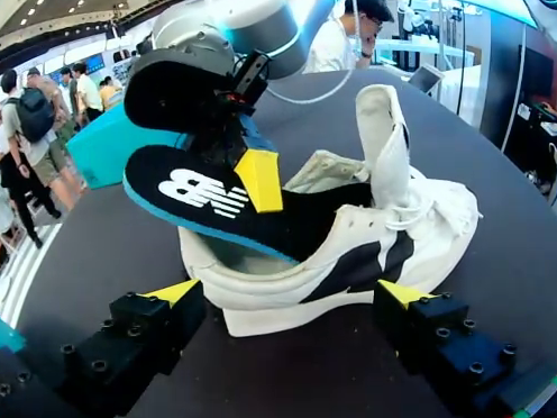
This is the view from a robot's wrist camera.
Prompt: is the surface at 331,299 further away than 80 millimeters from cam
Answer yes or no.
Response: Yes.

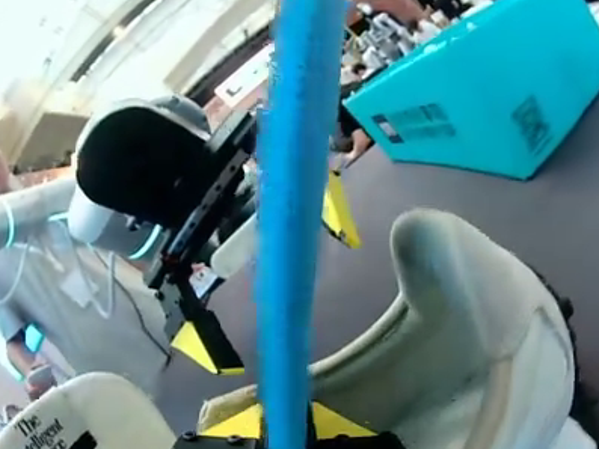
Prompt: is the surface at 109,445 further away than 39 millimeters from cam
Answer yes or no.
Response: Yes.

